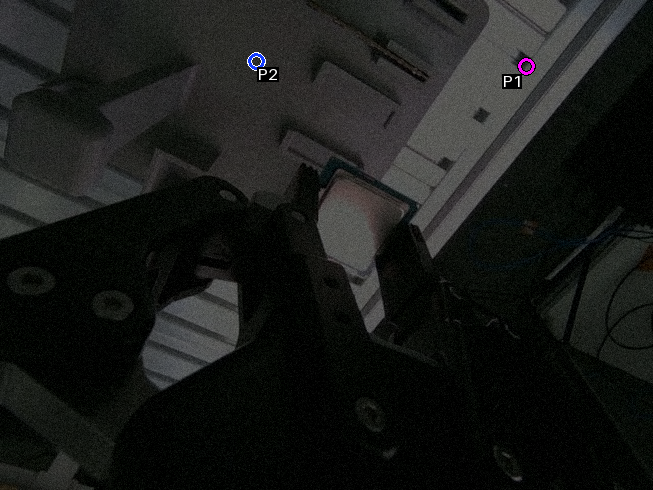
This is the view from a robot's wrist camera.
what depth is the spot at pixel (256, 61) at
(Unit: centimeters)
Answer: In this image, the depth of the spot at pixel (256, 61) is roughly 25.1 cm.
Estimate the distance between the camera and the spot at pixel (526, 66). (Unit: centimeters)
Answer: The spot at pixel (526, 66) lies at roughly 25.8 cm from the camera.
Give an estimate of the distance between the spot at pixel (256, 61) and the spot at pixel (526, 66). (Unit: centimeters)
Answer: The actual distance between the spot at pixel (256, 61) and the spot at pixel (526, 66) is close to 17.3 cm.
